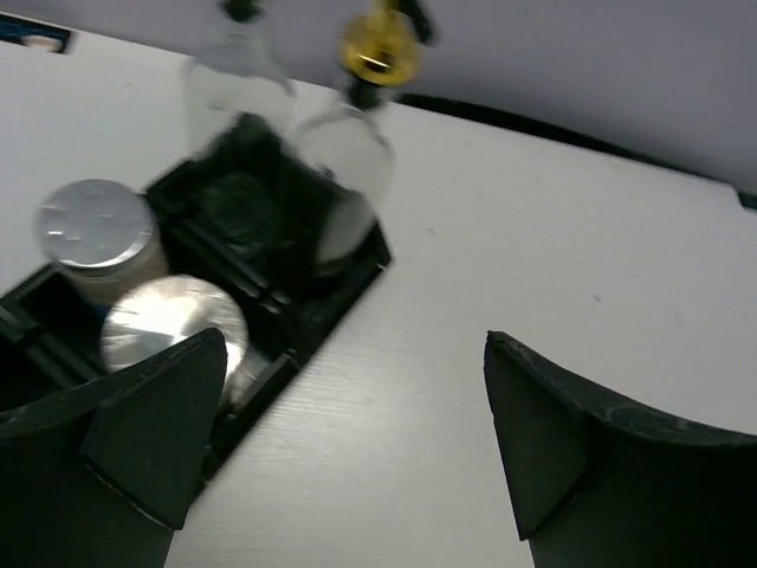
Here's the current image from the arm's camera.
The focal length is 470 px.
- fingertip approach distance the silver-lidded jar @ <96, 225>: 0.105 m
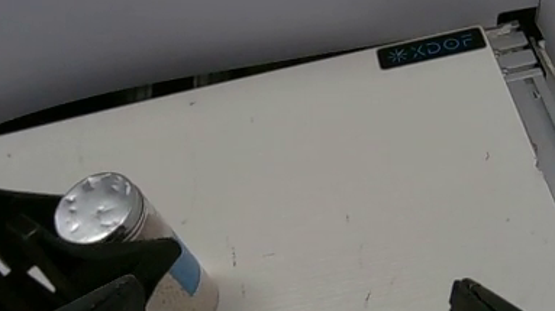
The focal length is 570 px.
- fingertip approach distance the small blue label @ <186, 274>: 0.160 m
